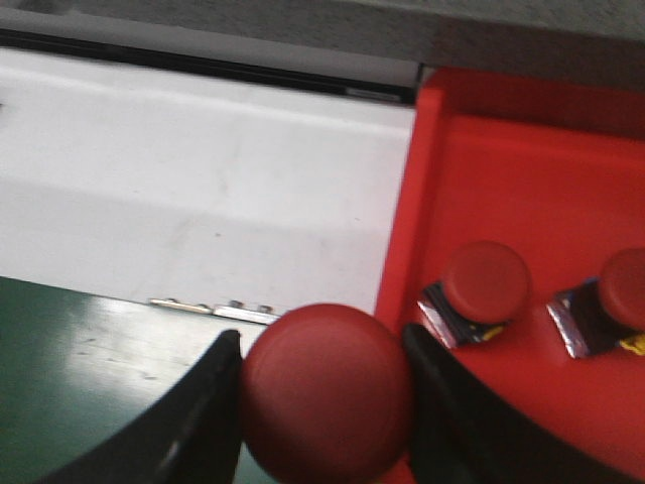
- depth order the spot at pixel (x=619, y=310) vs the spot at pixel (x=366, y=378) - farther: spot at pixel (x=619, y=310)
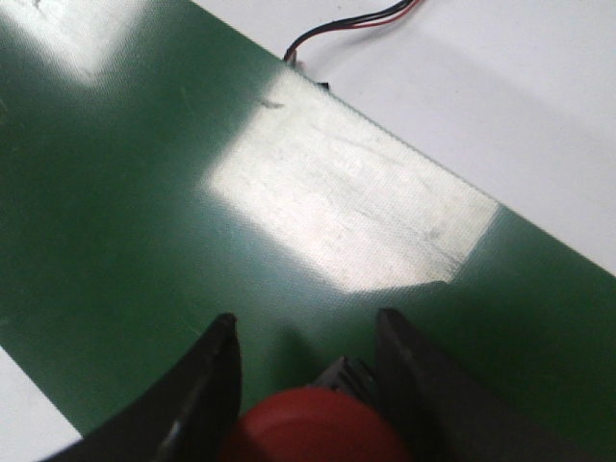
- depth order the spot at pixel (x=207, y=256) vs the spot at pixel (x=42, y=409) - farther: spot at pixel (x=42, y=409)
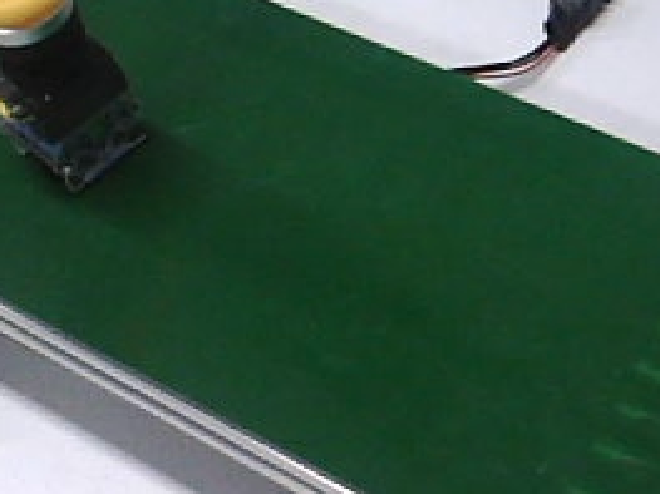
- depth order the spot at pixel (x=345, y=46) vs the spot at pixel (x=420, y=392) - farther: spot at pixel (x=345, y=46)
